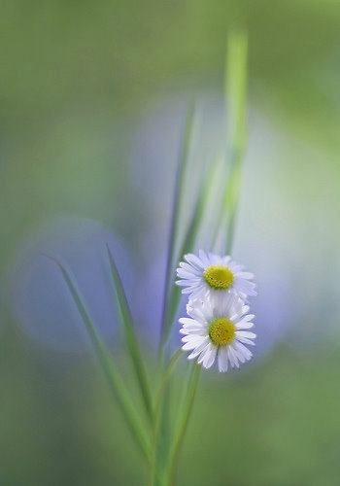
The distance between the lens and the yellow pollen disc at (219,277) is 26 centimetres.
The depth of the white daisy flower at (218,331) is 25 centimetres.
Measured from the camera, the pair of daisies at (216,310) is 26 centimetres away.
The range from the camera to the curved grass blade at (176,229) is 27 centimetres.
